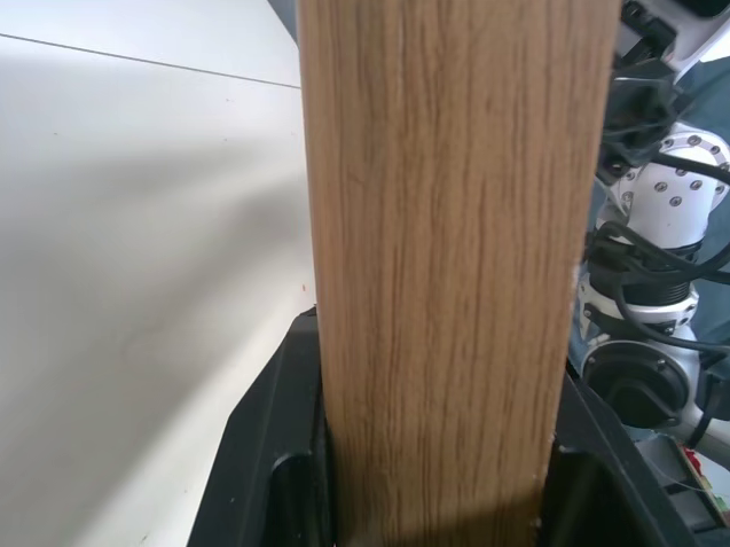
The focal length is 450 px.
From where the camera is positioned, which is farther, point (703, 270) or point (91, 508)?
point (703, 270)

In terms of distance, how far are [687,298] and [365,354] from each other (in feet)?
0.959

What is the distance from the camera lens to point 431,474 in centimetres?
6.1

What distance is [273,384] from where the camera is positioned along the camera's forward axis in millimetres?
70

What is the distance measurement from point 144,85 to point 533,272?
1.173 feet

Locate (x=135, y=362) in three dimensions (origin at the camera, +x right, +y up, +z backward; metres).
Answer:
(-0.103, -0.040, -0.203)

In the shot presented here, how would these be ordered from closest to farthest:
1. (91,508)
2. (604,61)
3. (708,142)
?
(604,61) → (91,508) → (708,142)

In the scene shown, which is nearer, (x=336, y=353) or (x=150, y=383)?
(x=336, y=353)

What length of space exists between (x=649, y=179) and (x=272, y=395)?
261 millimetres

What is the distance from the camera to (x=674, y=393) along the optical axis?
28.1cm

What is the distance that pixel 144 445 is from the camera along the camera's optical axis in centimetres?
18.6

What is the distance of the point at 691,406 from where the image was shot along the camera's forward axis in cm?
28.4

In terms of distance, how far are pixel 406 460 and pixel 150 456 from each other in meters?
0.164

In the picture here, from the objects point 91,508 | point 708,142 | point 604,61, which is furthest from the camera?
point 708,142

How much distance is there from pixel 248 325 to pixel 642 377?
247 millimetres

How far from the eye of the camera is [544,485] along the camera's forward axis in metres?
0.061

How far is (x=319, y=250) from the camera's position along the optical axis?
60 millimetres

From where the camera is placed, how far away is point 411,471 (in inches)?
2.41

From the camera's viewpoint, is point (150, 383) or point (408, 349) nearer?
point (408, 349)

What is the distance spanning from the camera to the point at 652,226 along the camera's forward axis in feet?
0.849

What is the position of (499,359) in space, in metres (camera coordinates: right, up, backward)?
(0.017, -0.011, -0.057)

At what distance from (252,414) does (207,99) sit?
1.251 ft

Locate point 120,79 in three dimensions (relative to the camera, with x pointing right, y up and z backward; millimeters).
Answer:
(-171, 136, -314)
